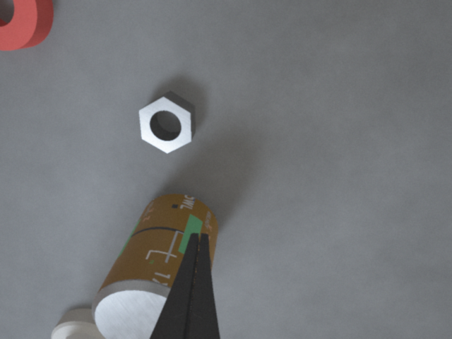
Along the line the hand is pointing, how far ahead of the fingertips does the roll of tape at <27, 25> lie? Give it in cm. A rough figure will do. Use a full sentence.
The approach depth from the fingertips to the roll of tape at <27, 25> is about 13 cm.
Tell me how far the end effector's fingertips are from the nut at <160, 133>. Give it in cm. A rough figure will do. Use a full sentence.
The straight-line distance between the gripper tips and the nut at <160, 133> is 13 cm.
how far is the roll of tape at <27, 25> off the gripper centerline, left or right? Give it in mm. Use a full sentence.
The TCP must translate sideways to align with the roll of tape at <27, 25>, by 126 mm left.
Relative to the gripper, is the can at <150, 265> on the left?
Yep.
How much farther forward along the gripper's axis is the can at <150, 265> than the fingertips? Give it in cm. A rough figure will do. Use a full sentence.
Along the gripper's pointing direction, the can at <150, 265> lies ahead of the fingertips by 4 cm.
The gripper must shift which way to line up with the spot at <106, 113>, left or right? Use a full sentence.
For alignment with the spot at <106, 113>, the direction of travel is left.
